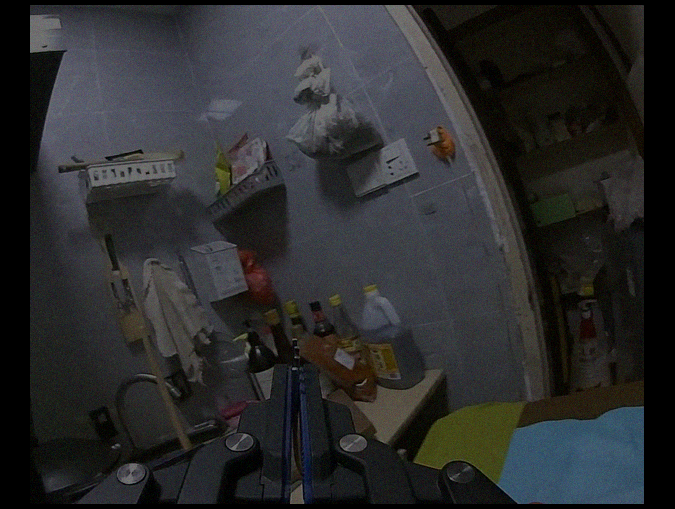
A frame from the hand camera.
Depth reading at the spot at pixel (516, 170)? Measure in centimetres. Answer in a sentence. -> It's roughly 137.9 cm from the lens.
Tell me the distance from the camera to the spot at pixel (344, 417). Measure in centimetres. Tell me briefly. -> Estimated at 9.3 cm.
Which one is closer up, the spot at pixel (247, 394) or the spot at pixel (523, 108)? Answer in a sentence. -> The spot at pixel (247, 394) is in front.
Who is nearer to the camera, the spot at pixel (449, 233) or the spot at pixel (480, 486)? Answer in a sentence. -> The spot at pixel (480, 486) is in front.
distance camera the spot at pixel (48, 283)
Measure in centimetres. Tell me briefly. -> Depth: 61.3 cm.
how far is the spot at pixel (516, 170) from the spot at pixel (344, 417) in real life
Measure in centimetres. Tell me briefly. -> Roughly 157.7 cm in a straight line.
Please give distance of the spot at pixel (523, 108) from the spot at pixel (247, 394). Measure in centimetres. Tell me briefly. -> Roughly 194.2 cm in a straight line.
